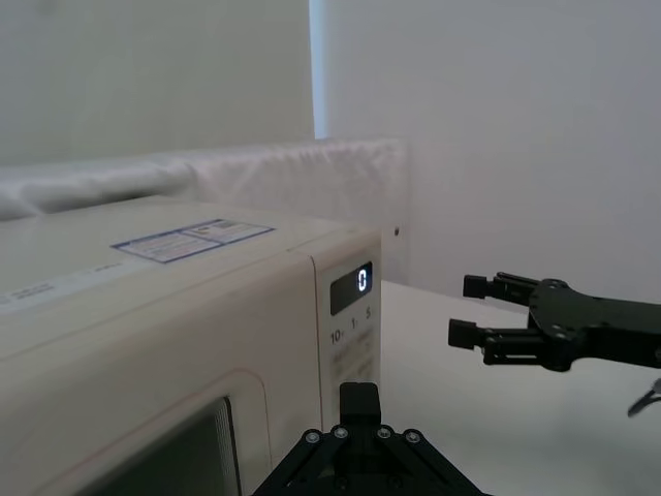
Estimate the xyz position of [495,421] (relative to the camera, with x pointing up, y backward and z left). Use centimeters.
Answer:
(-20.2, -47.4, -18.7)

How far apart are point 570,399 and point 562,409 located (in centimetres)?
2.8

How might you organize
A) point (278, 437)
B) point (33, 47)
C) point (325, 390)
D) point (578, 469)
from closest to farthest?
point (278, 437), point (325, 390), point (578, 469), point (33, 47)

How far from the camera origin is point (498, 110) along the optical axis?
793 millimetres

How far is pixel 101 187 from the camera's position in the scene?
0.422 m

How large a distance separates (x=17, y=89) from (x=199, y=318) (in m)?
0.448

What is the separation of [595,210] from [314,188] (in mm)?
518

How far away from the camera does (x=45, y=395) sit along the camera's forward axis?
132 millimetres

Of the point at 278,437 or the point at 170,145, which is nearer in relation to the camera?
the point at 278,437

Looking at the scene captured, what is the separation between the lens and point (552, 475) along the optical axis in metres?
0.401

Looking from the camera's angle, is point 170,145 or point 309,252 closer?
point 309,252

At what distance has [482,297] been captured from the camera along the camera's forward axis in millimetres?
346

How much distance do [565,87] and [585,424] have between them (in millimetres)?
567

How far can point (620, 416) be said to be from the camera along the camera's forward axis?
48.3cm

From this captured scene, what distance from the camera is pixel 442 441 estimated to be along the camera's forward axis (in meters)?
0.443

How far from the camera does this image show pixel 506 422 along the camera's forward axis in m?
0.472

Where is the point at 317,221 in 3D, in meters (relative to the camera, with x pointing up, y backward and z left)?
(0.021, -0.333, 0.014)

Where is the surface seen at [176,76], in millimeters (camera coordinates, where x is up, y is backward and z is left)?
(260, -618, 241)

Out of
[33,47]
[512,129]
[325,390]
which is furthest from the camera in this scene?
[512,129]

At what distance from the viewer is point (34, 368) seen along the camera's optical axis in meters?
0.137

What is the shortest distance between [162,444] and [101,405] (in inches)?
1.53

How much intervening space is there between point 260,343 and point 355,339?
0.103 metres

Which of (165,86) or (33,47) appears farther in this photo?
(165,86)
